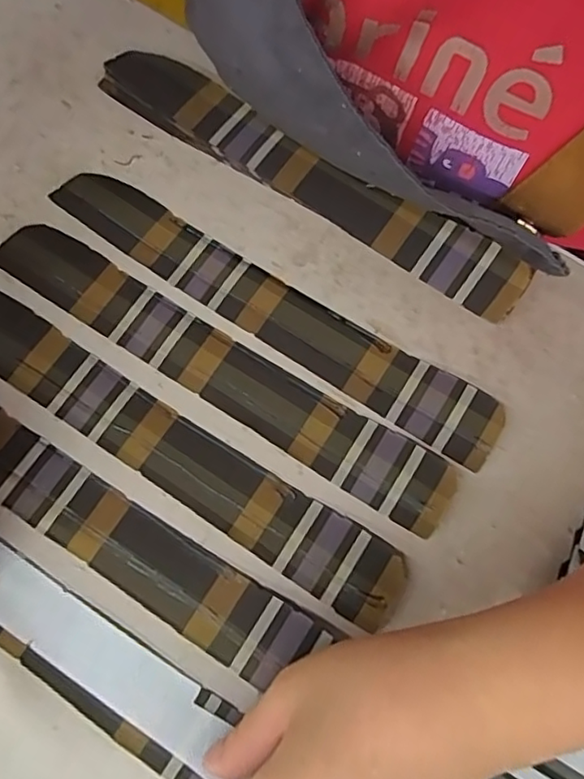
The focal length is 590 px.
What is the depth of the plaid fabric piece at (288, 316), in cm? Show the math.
Endpoints: (60, 188), (494, 443)
Physical size ≈ 26.7 cm
Size in pixels = √((494 − 60)² + (443 − 188)²) = 503 px
Distance from the camera = focal length × physical size ÷ size in pixels = 590 × 26.7 ÷ 503 = 31.3 cm
